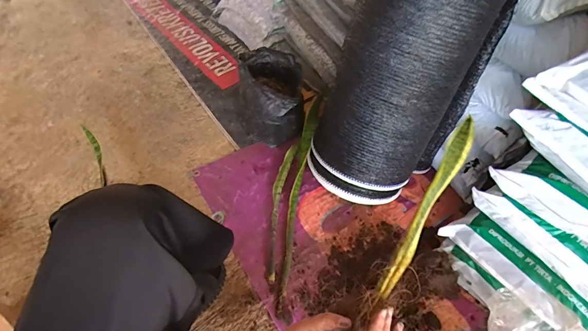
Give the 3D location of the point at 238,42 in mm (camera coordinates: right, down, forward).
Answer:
(-196, -431, 1164)

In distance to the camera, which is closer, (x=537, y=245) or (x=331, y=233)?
(x=537, y=245)

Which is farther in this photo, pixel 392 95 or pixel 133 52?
pixel 133 52

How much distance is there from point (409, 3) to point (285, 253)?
0.56 m

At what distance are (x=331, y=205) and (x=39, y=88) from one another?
939 millimetres

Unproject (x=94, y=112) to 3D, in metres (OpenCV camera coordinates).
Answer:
(-0.574, -0.151, 0.951)

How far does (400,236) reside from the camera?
83.2 centimetres

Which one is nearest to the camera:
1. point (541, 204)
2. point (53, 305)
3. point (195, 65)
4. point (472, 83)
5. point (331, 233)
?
point (53, 305)

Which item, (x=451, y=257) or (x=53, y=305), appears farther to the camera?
(x=451, y=257)

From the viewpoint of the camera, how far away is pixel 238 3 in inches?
44.19

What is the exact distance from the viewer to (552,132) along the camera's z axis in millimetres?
563

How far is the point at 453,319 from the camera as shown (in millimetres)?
718

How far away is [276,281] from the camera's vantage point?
2.392 ft

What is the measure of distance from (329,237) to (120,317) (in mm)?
544

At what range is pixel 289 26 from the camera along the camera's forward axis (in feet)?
3.46

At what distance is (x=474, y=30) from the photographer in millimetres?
572

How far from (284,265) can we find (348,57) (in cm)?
47.5

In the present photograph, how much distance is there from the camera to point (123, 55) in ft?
3.71

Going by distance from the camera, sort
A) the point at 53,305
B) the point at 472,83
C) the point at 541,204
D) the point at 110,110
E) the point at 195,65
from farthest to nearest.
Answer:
the point at 195,65 > the point at 110,110 > the point at 472,83 > the point at 541,204 > the point at 53,305

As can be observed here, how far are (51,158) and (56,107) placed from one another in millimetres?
229

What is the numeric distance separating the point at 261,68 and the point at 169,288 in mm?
719

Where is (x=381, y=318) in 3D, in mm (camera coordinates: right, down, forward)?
(87, 152, 327)

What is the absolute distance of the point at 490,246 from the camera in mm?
689
